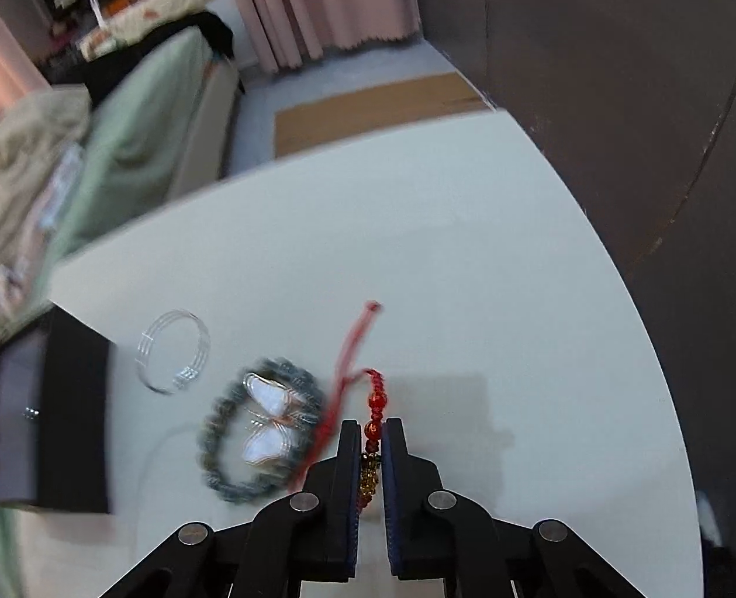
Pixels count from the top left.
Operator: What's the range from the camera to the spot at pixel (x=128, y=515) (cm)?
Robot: Approximately 14.2 cm.
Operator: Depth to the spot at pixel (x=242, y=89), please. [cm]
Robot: I'd estimate 134.8 cm.
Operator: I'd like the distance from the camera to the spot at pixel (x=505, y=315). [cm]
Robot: Maybe 15.9 cm.
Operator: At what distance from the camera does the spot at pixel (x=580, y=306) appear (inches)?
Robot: Its depth is about 6.0 in.
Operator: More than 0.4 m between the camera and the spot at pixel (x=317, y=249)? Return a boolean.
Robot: False
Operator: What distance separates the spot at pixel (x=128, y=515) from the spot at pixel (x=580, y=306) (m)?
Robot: 0.266 m or so.
